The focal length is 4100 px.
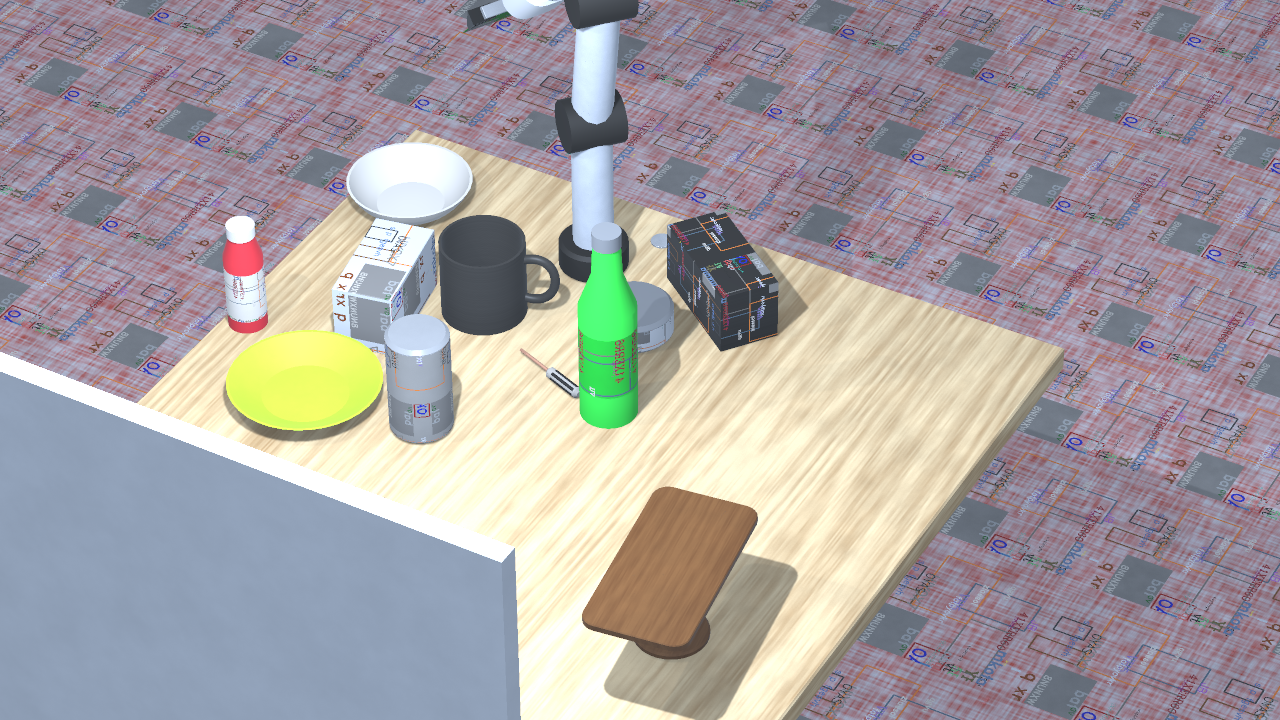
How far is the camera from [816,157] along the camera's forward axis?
562.4 centimetres

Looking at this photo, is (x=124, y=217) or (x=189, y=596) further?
(x=124, y=217)

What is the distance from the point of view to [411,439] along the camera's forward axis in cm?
415.1

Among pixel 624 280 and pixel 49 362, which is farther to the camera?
pixel 49 362

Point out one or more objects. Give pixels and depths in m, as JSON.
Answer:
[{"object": "mug", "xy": [487, 275], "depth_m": 4.241}]

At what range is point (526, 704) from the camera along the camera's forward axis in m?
3.865

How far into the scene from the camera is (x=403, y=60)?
5.808 meters

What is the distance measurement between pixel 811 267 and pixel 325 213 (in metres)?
1.310

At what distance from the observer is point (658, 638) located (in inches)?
149.68

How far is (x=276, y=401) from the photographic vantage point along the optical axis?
420.4 centimetres

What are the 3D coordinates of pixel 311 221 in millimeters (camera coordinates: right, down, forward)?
(-443, -187, 5520)

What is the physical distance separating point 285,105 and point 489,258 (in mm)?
1450

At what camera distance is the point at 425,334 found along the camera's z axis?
410.0cm

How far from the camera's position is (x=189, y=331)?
17.519ft

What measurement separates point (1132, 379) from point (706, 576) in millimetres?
1508

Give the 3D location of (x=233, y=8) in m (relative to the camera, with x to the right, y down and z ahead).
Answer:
(-0.587, -0.507, 5.911)

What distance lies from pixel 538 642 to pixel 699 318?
512 mm

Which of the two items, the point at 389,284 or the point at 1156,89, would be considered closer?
the point at 389,284
